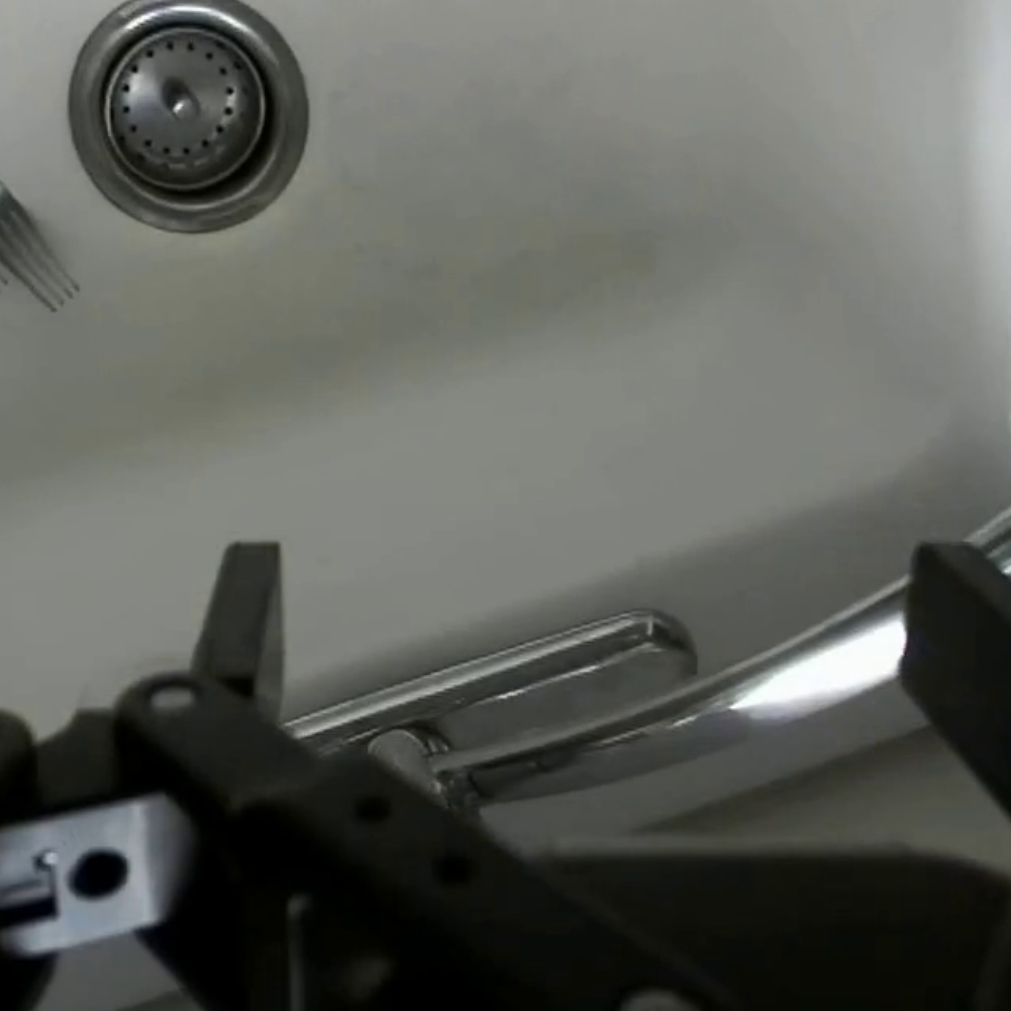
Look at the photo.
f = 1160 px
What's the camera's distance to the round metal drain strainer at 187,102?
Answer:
56.3 centimetres.
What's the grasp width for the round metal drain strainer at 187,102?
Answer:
Somewhere near 7.6 centimetres.
